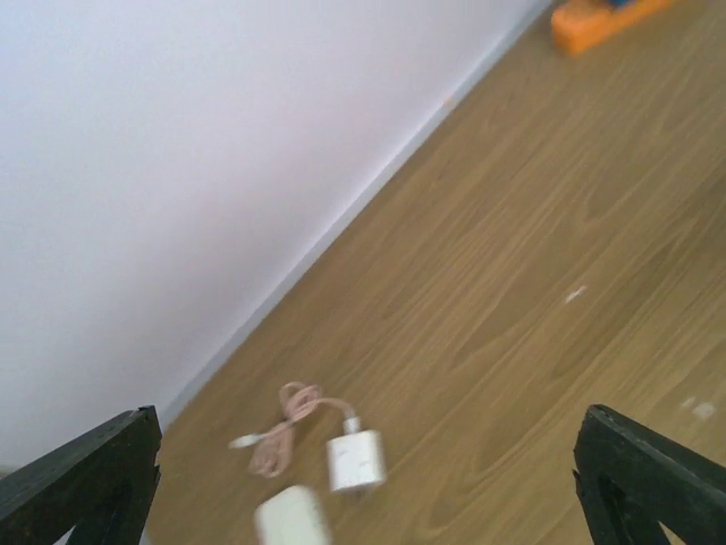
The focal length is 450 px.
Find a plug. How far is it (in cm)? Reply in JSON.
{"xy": [356, 466], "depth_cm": 37.7}
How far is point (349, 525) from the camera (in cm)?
38.2
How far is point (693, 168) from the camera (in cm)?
39.7
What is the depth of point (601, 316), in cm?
37.3
